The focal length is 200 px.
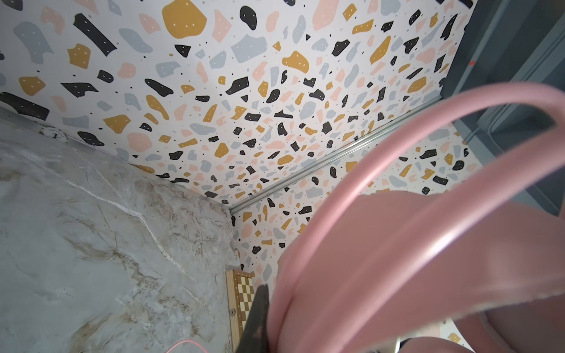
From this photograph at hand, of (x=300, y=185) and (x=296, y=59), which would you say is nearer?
(x=296, y=59)

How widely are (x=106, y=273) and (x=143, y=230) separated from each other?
11.5 centimetres

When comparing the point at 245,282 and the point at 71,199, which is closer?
the point at 71,199

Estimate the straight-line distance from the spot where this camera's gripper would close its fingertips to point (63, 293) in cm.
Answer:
40.5

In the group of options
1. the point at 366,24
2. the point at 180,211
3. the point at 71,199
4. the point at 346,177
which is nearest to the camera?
the point at 346,177

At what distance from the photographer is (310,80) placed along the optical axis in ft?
1.686

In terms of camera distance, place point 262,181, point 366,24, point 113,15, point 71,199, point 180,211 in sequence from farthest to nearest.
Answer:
point 262,181
point 180,211
point 366,24
point 71,199
point 113,15

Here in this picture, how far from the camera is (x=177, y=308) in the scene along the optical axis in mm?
467

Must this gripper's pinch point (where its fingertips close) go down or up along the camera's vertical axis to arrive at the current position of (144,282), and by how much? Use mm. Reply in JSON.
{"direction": "down", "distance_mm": 142}

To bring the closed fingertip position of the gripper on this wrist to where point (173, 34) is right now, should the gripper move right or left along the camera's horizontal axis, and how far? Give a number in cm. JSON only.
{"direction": "left", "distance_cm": 18.1}

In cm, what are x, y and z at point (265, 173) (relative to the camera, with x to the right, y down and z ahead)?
(-5.4, -4.3, 80.7)

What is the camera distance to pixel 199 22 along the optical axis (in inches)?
13.43

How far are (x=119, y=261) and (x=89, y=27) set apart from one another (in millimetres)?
378

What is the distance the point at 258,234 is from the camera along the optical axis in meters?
0.873

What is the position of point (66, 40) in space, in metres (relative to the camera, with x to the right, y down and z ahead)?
(-0.325, -0.210, 0.305)

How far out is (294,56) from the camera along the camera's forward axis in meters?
0.446

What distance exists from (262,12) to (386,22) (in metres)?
0.298

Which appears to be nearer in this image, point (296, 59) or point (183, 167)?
point (296, 59)

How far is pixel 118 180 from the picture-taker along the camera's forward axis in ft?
1.514

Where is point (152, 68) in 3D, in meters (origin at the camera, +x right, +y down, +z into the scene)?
(-0.238, -0.207, 0.373)

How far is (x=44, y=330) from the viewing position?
0.273m

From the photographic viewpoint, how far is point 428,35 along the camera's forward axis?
1.720 feet

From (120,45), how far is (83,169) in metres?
0.242

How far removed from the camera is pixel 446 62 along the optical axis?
0.628 metres

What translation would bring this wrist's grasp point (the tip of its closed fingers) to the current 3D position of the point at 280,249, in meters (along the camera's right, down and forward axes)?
(0.007, 0.196, 0.732)

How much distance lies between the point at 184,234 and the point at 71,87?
38.7 centimetres

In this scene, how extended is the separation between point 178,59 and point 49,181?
0.302 metres
